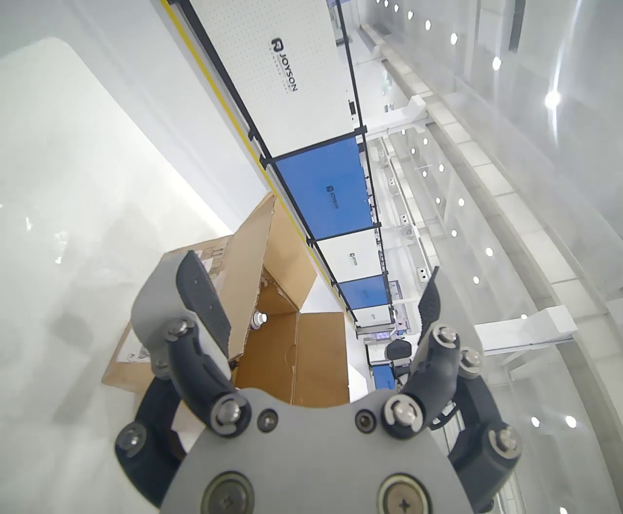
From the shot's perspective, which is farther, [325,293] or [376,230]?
[325,293]

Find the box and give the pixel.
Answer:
(271, 242)

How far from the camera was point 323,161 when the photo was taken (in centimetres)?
259.0

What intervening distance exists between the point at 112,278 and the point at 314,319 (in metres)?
0.43

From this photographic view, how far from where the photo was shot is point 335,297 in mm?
4797

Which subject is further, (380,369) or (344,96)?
(380,369)

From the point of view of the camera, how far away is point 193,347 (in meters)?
0.07

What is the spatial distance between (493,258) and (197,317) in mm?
6620

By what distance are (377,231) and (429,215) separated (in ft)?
14.02

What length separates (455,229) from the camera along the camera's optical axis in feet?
21.13

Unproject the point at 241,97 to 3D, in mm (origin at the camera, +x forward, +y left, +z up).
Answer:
(2062, 710, 1456)

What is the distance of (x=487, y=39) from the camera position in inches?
167.01

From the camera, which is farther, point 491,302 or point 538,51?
point 491,302

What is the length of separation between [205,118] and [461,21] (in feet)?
21.34

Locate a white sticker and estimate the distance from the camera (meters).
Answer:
(137, 353), 0.309 meters

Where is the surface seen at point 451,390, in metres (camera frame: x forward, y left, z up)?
(0.068, -0.040, -0.040)

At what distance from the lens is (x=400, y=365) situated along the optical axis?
0.47m

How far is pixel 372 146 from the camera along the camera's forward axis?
276.77 inches

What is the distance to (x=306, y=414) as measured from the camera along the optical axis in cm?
5.9
